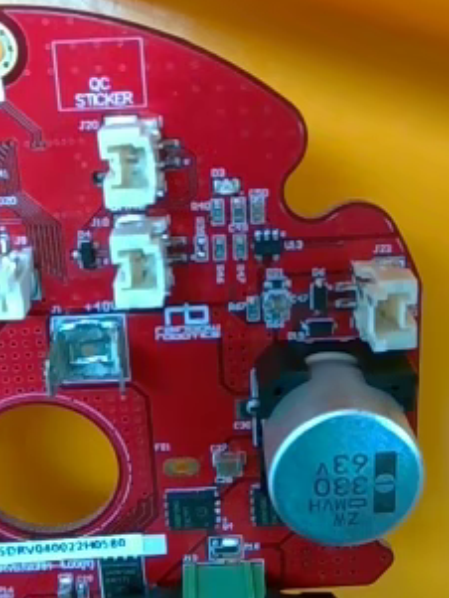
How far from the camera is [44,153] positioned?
0.312 feet

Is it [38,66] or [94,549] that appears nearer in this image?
[38,66]

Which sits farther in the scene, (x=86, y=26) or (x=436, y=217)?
(x=436, y=217)

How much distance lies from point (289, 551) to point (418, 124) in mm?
64

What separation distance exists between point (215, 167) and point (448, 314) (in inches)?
1.74

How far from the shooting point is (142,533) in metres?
0.113

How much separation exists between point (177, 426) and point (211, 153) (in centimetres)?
3.7

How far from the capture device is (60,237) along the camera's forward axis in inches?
3.88

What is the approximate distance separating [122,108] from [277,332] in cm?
3.5

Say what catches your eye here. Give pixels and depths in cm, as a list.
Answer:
- round red circuit board [70, 289]: 10.1 cm

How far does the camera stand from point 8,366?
0.104 metres

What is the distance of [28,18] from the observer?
9.0 centimetres

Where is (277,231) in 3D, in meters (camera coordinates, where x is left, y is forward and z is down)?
(-0.007, 0.099, -0.009)

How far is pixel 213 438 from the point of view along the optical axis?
0.108 meters

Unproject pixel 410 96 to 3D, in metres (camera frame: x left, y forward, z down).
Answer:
(-0.026, 0.108, -0.029)

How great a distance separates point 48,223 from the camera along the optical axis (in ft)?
0.321

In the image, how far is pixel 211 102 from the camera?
9.4 centimetres
